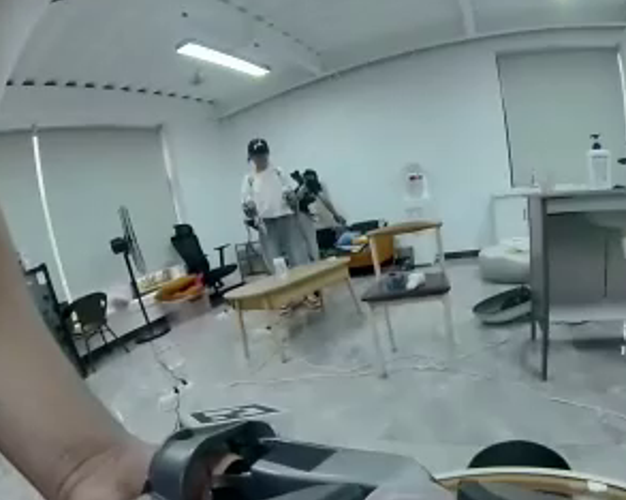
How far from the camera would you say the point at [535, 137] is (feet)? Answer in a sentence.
The photo places the point at [535, 137] at a depth of 11.1 ft.

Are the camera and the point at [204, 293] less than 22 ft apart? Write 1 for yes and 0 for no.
1

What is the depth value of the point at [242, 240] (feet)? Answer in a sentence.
As far as I can tell, the point at [242, 240] is 19.1 ft from the camera.

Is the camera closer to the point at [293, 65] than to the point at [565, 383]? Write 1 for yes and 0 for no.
0

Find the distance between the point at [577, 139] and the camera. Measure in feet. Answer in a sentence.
Looking through the camera, the point at [577, 139] is about 10.2 ft away.

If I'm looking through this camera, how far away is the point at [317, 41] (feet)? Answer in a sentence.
The estimated depth of the point at [317, 41] from the camera is 13.3 ft.

